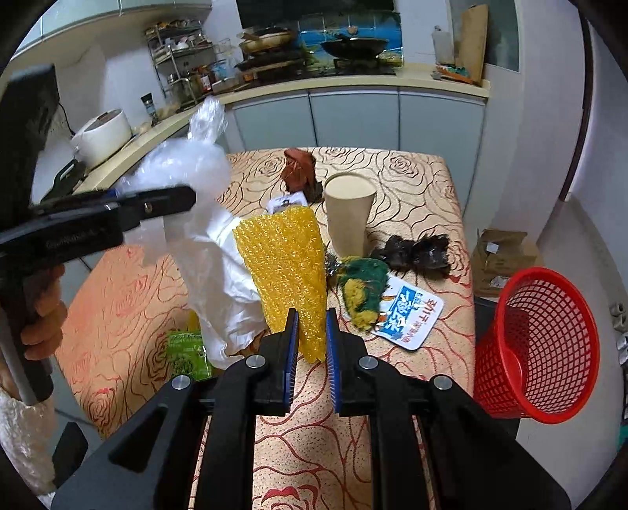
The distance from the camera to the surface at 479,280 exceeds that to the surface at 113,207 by 73.5 centimeters.
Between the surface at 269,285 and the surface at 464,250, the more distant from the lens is the surface at 464,250.
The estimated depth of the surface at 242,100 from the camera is 87.5 centimeters.
